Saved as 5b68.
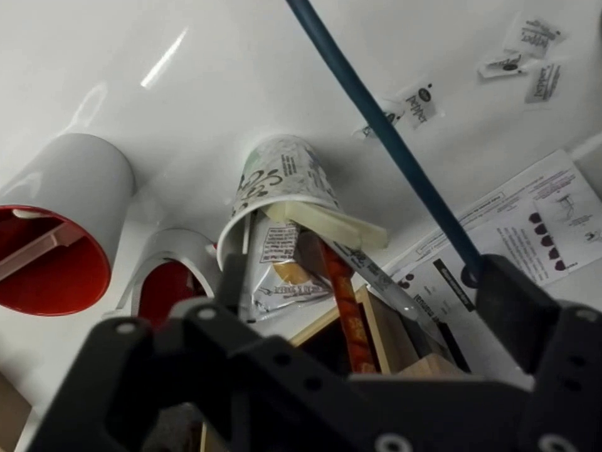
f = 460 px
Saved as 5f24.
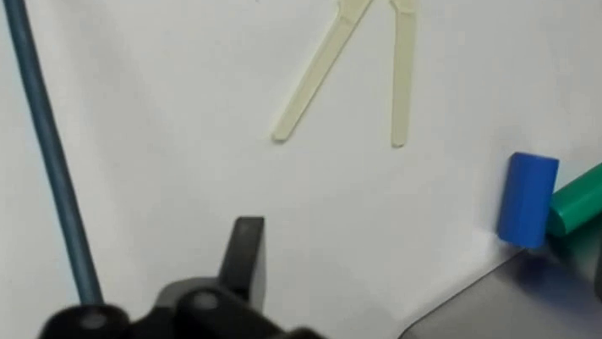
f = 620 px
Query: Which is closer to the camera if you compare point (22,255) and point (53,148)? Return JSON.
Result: {"result": "point (53,148)"}
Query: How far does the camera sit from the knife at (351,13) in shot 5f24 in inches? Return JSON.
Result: {"result_in": 14.5}
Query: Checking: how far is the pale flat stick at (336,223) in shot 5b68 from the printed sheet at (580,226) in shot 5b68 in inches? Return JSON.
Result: {"result_in": 12.4}
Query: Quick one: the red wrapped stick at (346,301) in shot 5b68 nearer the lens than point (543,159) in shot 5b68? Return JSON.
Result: {"result": true}
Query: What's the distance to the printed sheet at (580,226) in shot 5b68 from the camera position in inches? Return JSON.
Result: {"result_in": 16.9}
